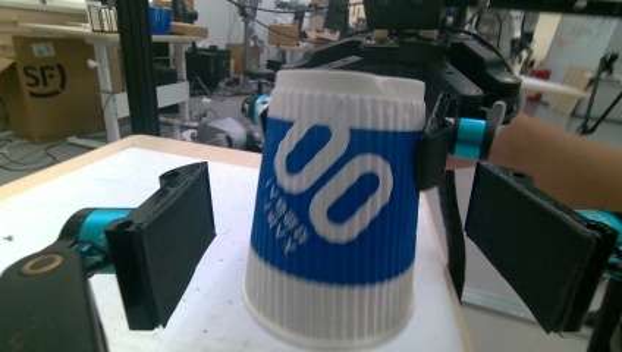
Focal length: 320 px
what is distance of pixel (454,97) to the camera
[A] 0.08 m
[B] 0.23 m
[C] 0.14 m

C

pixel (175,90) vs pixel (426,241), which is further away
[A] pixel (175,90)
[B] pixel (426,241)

A

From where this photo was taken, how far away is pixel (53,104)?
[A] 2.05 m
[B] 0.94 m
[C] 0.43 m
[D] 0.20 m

A

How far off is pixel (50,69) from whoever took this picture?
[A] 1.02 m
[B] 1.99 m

B

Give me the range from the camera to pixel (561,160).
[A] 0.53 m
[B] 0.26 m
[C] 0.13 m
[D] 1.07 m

B

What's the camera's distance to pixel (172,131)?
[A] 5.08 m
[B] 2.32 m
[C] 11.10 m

B

